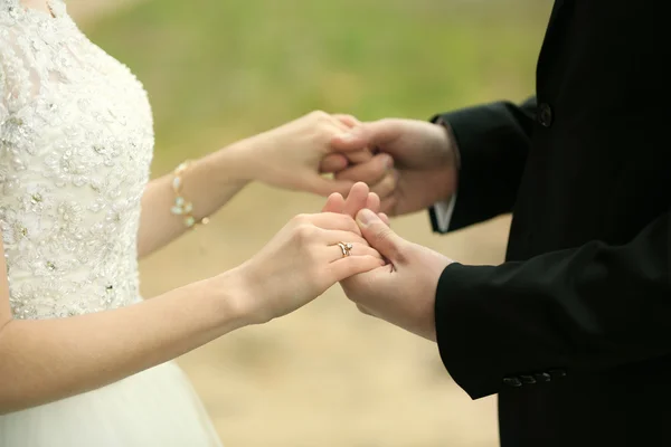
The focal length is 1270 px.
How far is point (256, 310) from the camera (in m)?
1.125
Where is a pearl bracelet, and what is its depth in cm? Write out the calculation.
Position in the image: (181, 201)
Edge pixels: (177, 167), (190, 227)
Span in the image = sqrt((190 - 177)^2 + (227 - 167)^2) = 61 px
True span: about 6.8 cm
Depth = focal length * true span / span in the image = 1270 * 6.8 / 61 = 141.6 cm
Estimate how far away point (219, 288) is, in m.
1.124
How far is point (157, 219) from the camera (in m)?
1.383
